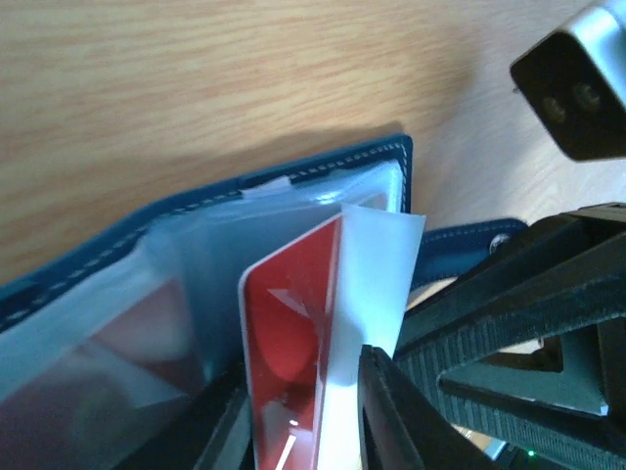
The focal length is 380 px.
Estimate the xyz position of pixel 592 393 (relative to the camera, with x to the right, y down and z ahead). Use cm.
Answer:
(9.4, 5.4, 12.7)

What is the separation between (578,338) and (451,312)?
0.138 ft

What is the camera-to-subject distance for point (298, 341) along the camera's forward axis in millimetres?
87

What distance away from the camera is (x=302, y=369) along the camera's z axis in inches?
3.54

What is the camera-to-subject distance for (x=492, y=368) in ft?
0.426

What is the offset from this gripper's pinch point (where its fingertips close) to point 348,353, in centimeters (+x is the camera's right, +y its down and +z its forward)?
(0.9, -0.2, 0.4)

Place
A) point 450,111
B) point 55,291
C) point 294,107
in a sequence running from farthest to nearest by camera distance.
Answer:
point 450,111
point 294,107
point 55,291

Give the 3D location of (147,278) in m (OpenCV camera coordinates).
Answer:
(-0.030, 0.009, 0.071)

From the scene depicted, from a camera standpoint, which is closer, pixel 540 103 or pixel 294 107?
pixel 294 107

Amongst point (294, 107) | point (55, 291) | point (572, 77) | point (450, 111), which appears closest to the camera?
point (55, 291)

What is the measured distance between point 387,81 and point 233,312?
0.073m

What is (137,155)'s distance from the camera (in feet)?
0.220

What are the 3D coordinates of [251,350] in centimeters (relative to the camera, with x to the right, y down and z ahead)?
(-1.2, 2.5, 8.0)

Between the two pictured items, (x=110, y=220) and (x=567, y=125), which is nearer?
(x=110, y=220)

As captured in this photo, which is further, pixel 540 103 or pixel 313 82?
pixel 540 103

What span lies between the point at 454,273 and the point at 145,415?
0.360 feet

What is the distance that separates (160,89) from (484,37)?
0.114m

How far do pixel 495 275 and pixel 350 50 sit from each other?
0.085 m

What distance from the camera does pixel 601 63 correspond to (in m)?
0.098

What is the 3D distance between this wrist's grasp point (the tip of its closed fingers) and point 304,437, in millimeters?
18

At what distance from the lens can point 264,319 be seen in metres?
0.081

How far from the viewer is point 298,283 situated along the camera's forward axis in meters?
0.084

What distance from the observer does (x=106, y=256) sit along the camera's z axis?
0.066 m

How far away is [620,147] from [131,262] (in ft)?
0.439

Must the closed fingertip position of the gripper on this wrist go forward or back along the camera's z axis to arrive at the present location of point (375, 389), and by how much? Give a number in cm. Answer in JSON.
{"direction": "back", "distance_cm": 2.0}

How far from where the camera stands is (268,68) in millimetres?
79

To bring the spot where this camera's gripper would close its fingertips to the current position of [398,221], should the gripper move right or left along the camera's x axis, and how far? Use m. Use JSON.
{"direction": "right", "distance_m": 0.022}
